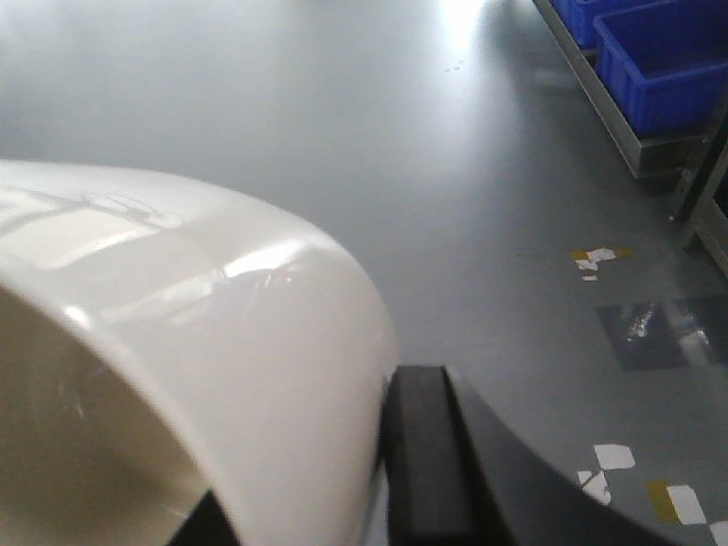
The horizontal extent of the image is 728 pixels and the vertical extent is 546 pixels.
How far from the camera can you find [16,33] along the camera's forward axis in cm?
265.6

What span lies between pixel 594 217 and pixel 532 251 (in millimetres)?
213

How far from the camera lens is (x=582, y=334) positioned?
1252 mm

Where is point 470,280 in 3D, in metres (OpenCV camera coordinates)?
(0.268, 0.069, 1.391)

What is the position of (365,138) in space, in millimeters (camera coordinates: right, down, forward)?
(11, -378, 1843)

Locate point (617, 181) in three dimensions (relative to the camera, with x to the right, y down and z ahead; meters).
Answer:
(0.718, -0.201, 1.588)

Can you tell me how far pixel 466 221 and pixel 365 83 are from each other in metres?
0.809

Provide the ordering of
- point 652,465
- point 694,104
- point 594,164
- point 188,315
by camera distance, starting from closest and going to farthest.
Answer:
1. point 188,315
2. point 652,465
3. point 694,104
4. point 594,164

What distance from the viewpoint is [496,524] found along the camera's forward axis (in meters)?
0.072

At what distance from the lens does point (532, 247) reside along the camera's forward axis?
1448 mm

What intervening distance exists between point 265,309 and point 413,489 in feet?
0.125

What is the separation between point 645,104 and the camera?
1270 mm

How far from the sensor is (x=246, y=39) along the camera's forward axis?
2.395 metres

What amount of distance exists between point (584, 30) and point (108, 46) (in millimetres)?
1955

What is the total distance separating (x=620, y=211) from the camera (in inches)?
59.35

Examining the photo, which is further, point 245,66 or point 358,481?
point 245,66

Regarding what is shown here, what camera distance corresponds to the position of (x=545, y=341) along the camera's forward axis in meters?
1.250

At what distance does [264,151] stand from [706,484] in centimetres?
146.1

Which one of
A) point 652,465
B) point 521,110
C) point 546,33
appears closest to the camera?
point 652,465

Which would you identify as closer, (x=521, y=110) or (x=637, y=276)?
(x=637, y=276)

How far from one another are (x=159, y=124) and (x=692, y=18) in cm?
167.0

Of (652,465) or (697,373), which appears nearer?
(652,465)

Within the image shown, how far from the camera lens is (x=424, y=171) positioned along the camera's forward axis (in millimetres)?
1698
